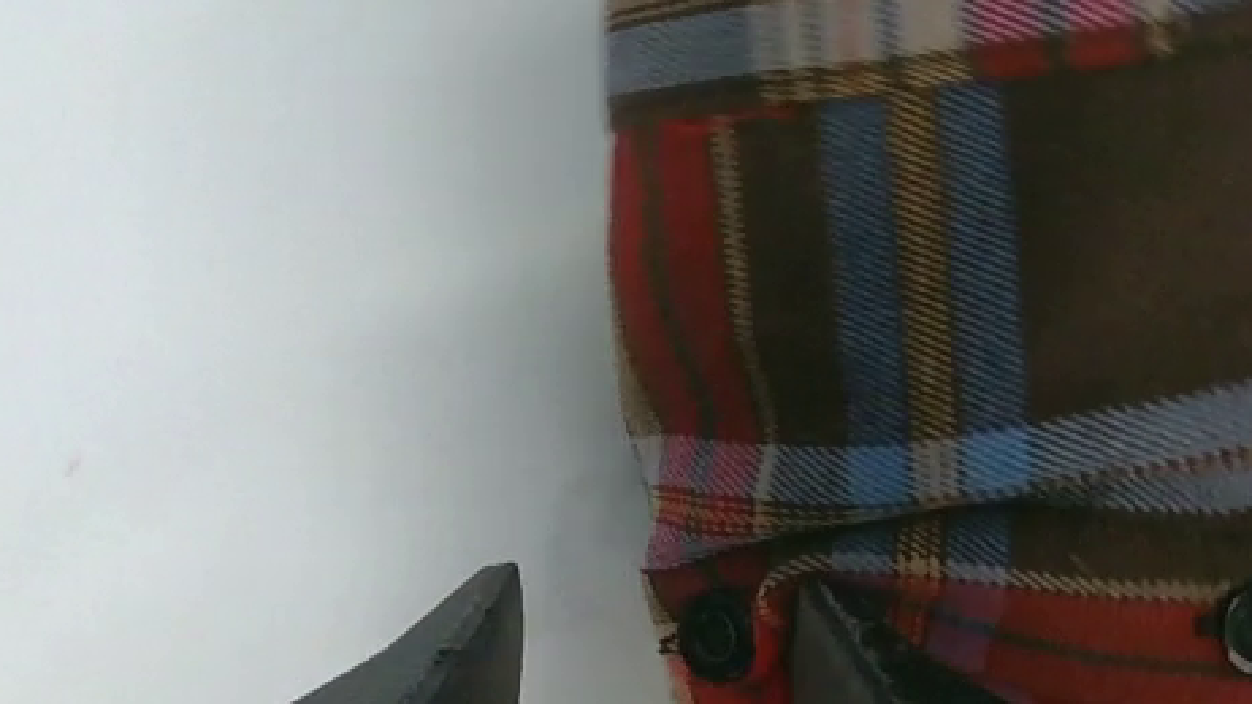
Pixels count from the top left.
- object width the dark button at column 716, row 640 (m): 0.010
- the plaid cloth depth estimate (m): 0.126
